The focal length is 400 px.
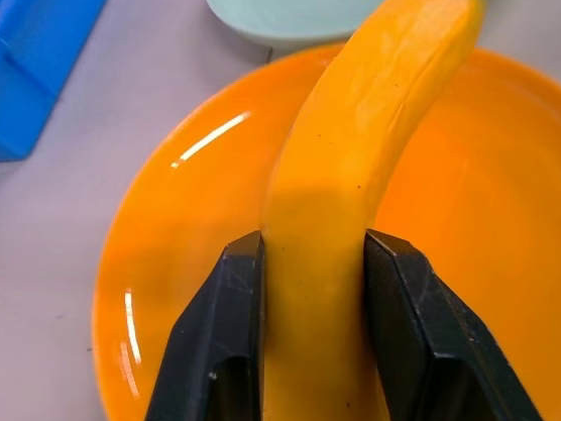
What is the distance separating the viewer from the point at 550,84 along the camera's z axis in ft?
0.451

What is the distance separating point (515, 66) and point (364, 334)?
11.7 cm

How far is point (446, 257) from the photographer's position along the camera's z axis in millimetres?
132

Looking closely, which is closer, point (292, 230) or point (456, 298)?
point (456, 298)

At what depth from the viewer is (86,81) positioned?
11.69 inches

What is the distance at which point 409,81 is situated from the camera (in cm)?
10.5

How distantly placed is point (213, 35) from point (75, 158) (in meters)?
0.119

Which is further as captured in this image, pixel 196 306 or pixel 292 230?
pixel 292 230

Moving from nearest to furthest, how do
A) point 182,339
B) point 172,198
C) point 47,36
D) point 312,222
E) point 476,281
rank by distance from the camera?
point 182,339 < point 312,222 < point 476,281 < point 172,198 < point 47,36

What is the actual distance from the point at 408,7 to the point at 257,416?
11.0cm

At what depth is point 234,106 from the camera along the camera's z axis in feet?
0.639

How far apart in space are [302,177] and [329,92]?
0.085ft

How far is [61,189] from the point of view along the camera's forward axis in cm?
24.7

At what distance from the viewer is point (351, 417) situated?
83mm

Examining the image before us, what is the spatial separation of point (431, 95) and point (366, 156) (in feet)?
0.115

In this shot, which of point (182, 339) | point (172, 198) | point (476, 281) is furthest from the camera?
point (172, 198)

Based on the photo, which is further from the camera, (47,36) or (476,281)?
(47,36)

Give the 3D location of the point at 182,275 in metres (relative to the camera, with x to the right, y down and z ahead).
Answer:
(-0.043, 0.028, 0.173)

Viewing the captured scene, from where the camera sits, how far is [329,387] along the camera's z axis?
0.084 meters

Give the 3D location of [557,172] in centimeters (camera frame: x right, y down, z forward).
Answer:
(9.3, -1.3, 13.3)

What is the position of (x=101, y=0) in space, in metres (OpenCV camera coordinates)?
(-0.150, -0.176, 0.337)

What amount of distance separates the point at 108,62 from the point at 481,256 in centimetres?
28.5

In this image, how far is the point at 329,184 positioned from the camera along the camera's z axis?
0.094 meters
